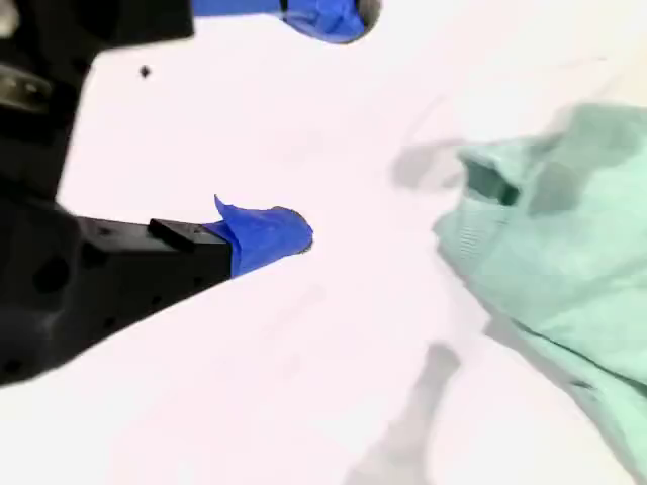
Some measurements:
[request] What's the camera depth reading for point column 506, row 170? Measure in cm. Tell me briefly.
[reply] Roughly 20.0 centimeters from the viewpoint.
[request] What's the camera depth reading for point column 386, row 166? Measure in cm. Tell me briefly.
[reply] Roughly 25.5 centimeters from the viewpoint.
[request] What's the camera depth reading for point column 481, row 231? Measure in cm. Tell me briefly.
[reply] Roughly 19.9 centimeters from the viewpoint.
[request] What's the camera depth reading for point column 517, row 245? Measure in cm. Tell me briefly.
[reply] Roughly 19.0 centimeters from the viewpoint.
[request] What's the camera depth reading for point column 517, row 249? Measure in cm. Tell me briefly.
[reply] Roughly 19.0 centimeters from the viewpoint.
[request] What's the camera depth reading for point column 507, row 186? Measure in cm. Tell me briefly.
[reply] Roughly 20.4 centimeters from the viewpoint.
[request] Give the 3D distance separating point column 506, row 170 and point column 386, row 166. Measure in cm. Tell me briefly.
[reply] Around 7.7 centimeters.
